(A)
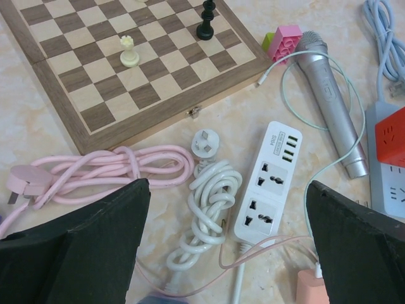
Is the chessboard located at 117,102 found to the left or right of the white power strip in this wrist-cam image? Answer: Left
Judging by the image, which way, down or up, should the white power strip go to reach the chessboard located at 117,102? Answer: Up
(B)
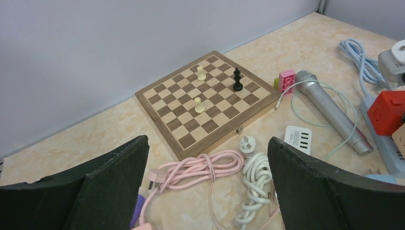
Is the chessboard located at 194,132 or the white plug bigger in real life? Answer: The chessboard
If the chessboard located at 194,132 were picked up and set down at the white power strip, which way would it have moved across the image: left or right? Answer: Right
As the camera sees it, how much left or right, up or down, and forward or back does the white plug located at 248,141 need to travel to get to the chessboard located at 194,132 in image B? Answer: Left 10.7 centimetres, then up 1.3 centimetres, then forward 6.5 centimetres
